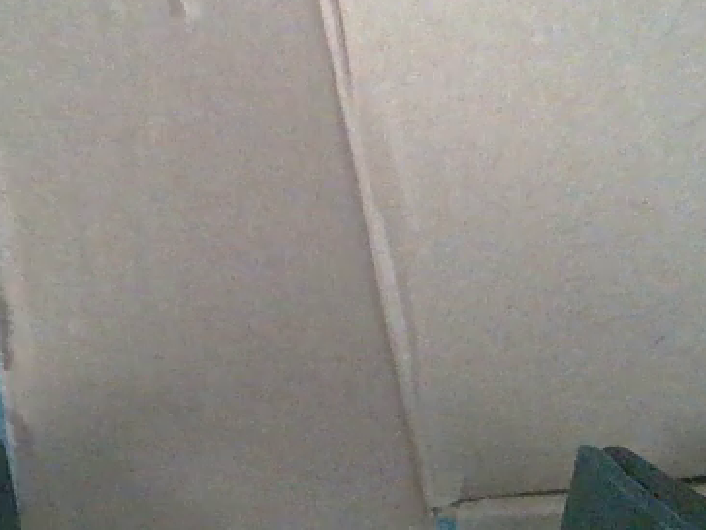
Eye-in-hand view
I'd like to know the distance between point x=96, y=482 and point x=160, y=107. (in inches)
Around 2 in
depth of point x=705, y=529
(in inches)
Around 3 in
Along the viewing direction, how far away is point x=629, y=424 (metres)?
Around 0.12 m
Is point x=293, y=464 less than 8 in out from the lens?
Yes
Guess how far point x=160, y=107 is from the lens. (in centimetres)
Around 11 cm
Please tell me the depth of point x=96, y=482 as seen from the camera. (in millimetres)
Around 105 mm
